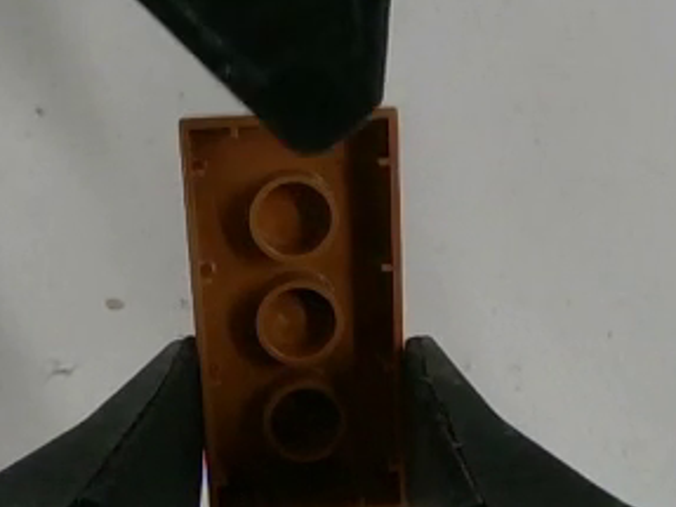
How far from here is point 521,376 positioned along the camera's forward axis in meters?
0.34

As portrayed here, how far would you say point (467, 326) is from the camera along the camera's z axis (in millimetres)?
343

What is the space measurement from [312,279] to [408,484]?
32 millimetres

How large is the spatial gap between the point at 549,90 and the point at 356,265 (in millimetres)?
265

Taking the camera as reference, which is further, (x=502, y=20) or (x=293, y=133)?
(x=502, y=20)

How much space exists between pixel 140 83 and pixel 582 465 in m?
0.21

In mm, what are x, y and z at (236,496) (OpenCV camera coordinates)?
(-16, 38, 145)

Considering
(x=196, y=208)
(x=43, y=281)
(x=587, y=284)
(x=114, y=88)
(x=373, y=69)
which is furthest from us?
(x=587, y=284)

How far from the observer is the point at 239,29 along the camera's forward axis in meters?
0.10

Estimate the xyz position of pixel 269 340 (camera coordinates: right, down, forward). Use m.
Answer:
(-0.010, 0.013, 0.137)

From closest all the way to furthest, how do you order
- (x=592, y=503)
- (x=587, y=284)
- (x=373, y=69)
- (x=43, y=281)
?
1. (x=592, y=503)
2. (x=373, y=69)
3. (x=43, y=281)
4. (x=587, y=284)

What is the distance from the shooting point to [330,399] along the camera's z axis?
143 mm

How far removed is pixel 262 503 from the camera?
145mm

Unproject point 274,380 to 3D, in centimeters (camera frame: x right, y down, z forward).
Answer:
(-1.0, 1.9, 14.1)

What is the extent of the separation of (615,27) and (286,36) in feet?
1.10

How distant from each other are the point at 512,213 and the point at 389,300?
23.0cm

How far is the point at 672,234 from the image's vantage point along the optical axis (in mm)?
383

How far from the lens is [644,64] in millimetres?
402

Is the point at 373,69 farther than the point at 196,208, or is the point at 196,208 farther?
the point at 196,208

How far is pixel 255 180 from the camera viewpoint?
136 mm

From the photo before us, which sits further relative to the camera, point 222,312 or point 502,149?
point 502,149

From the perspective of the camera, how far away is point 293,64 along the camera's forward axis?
0.10 meters

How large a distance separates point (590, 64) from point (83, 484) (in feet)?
1.13
